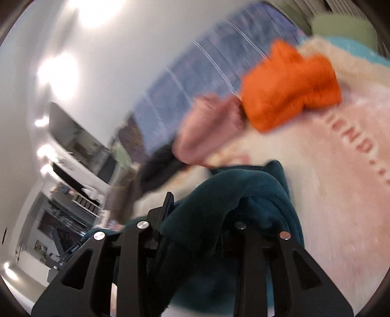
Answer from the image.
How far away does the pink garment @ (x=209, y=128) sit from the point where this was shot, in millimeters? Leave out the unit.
404

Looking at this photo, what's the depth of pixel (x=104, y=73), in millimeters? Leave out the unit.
1162

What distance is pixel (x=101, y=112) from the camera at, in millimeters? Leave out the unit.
1491

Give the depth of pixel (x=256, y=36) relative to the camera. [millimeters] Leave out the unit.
664

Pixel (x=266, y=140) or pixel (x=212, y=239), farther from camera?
pixel (x=266, y=140)

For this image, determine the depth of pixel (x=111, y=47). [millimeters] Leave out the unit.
972

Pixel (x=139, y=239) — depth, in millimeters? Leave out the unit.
68

